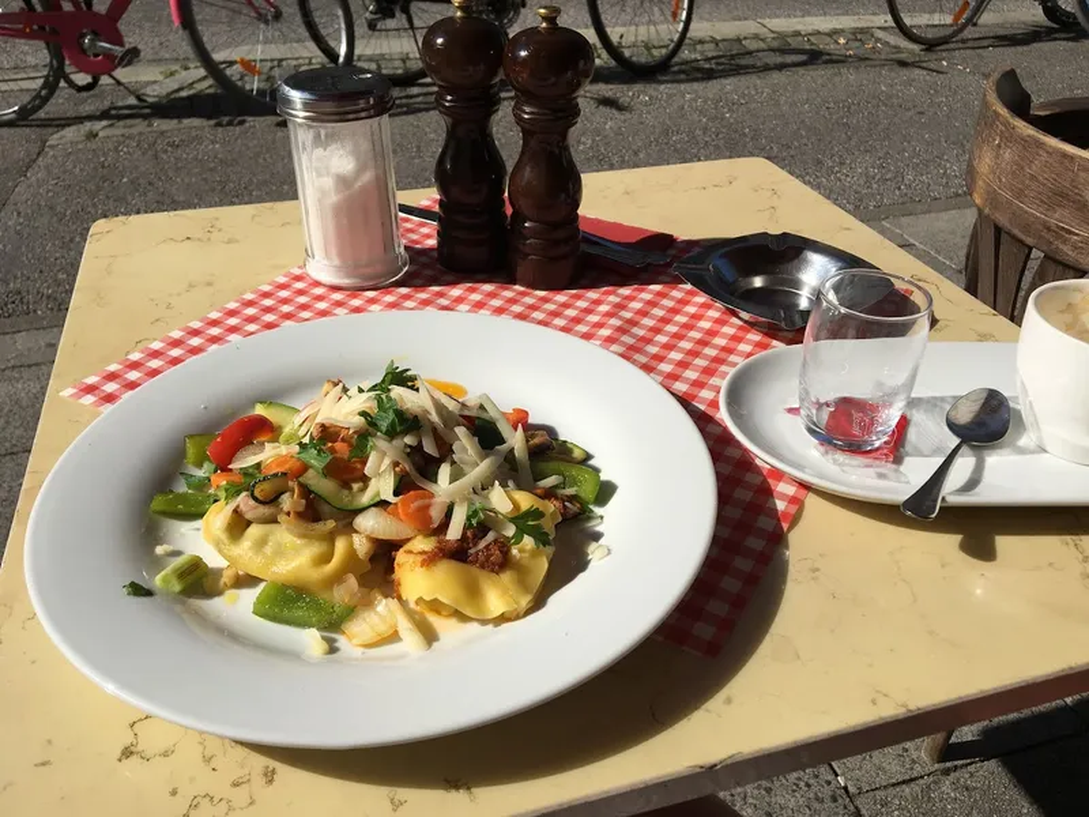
range to the metal ashtray (cm) = 81
length estimate for the white plate at pixel (375, 682) (cm) = 30
the ravioli at pixel (283, 552)–the white plate at pixel (375, 682) distance (cm) = 8
larger in reality the glass salt shaker or the drinking glass = glass salt shaker
distant one of the glass salt shaker, the white plate at pixel (375, 682) = glass salt shaker
viewer distance to the drinking glass (cm) = 66
larger of pair the metal ashtray and the ravioli at pixel (283, 552) = metal ashtray
